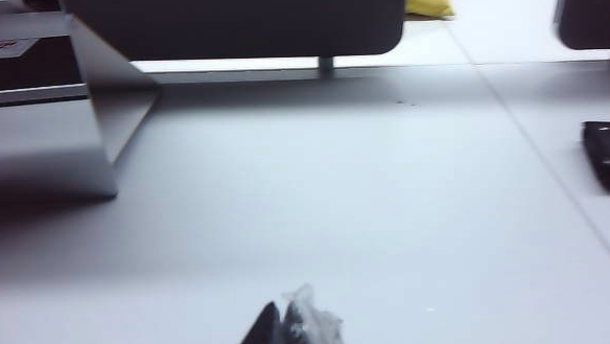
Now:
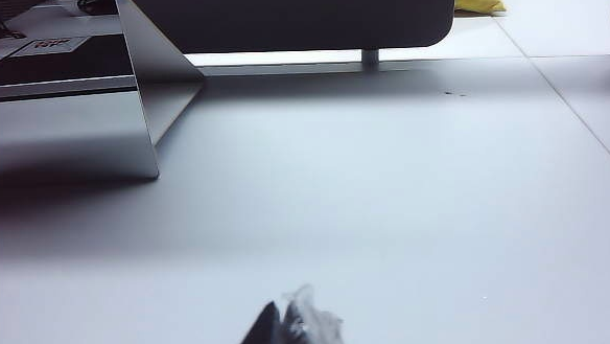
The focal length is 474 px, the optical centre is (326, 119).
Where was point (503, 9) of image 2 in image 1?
[452, 14]
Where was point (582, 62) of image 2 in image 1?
[523, 69]
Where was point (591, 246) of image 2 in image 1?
[526, 255]
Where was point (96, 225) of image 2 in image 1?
[55, 249]
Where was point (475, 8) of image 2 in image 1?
[426, 12]
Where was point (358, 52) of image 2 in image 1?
[314, 59]
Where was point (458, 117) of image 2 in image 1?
[409, 127]
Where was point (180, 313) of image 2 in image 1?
[144, 338]
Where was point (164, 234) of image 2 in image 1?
[125, 257]
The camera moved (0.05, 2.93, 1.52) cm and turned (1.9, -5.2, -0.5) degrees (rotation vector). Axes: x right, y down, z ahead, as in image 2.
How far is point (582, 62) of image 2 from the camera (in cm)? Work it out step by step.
Same point in image 1: (523, 69)
Lens distortion: small
Corrected for the turn = (523, 69) rotated by (-1.9, 5.2, 0.5) degrees = (575, 85)
Shift in y = 85 - 62 = 23 px
Pixels from centre = 85 - 119 = -34 px
Depth = (focal length * move down - pixels from centre * move ahead) / shift = (474 * 2.93 - (-34) * 1.52) / 23 = (1388.82 - (-51.68)) / 23 = 1440.5 / 23 = 62.6 cm
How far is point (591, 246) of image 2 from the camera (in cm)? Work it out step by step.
Same point in image 1: (526, 255)
Lens distortion: small
Corrected for the turn = (526, 255) rotated by (-1.9, 5.2, 0.5) degrees = (580, 281)
Shift in y = 281 - 246 = 35 px
Pixels from centre = 281 - 119 = 162 px
Depth = (focal length * move down - pixels from centre * move ahead) / shift = (474 * 2.93 - 162 * 1.52) / 35 = (1388.82 - 246.24) / 35 = 1142.58 / 35 = 32.6 cm
